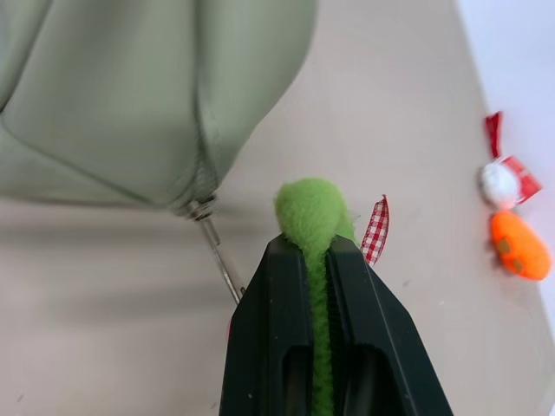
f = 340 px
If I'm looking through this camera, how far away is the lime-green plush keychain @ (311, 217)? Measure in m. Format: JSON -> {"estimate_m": 0.084}
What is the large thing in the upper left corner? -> A grey-green bag or pouch
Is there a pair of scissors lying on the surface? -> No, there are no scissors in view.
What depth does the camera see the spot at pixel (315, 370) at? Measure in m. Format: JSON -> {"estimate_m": 0.066}
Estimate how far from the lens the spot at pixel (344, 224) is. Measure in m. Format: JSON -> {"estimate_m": 0.092}
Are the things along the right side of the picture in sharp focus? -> No, they look soft and blurry.
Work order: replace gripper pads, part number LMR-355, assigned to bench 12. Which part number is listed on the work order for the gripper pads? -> LMR-355
